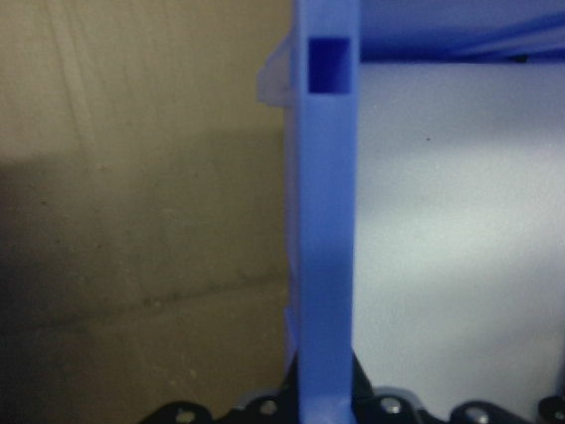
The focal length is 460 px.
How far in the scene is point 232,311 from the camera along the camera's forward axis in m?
0.289

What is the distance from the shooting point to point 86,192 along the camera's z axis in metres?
0.273

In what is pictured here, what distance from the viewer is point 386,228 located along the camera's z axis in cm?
20.7

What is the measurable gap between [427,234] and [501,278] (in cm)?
4.4

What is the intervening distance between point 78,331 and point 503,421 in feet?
0.834

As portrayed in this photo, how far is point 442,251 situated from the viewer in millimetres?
212

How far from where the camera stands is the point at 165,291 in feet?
0.934

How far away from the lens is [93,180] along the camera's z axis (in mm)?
272

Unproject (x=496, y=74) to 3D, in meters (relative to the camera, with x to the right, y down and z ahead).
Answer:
(0.092, -0.059, 0.194)

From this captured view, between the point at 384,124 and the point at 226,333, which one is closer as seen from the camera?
the point at 384,124

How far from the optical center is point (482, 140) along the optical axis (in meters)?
0.200

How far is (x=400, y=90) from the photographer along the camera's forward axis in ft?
0.632

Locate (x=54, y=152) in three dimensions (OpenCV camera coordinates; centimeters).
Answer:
(-13.2, -3.4, 26.8)

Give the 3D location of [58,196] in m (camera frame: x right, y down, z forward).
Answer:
(-0.132, -0.009, 0.272)

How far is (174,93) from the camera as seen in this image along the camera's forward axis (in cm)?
26.8

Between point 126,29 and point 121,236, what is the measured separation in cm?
12.0

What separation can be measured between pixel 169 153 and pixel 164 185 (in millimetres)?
19

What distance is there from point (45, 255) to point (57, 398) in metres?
0.092

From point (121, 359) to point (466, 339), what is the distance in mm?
203

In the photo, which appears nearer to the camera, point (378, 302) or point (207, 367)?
point (378, 302)

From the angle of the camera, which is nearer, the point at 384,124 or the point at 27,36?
the point at 384,124
